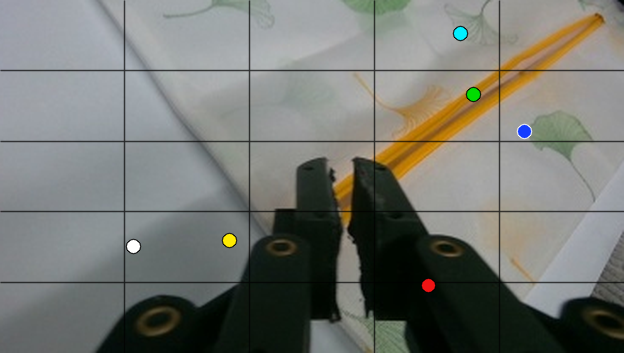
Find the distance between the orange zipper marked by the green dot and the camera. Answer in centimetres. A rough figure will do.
22cm
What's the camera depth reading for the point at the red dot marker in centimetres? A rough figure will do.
7cm
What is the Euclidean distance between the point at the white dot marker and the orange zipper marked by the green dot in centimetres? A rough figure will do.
20cm
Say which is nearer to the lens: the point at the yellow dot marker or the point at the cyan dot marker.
The point at the yellow dot marker
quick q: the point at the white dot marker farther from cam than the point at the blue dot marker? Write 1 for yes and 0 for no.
0
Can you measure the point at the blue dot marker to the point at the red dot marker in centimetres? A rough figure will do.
19cm
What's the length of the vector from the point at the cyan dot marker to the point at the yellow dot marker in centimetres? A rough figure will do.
20cm
